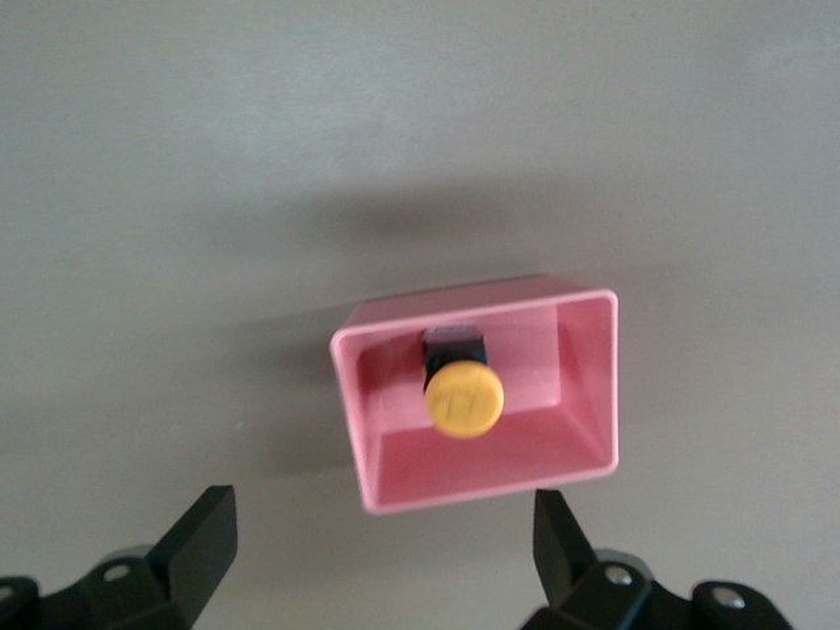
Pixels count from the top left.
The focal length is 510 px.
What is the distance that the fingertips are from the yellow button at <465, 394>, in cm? 9.3 centimetres
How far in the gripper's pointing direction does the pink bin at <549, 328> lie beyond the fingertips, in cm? 16.9 centimetres
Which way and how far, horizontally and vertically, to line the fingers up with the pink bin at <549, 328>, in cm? 9.4 centimetres right, then 3.3 centimetres up
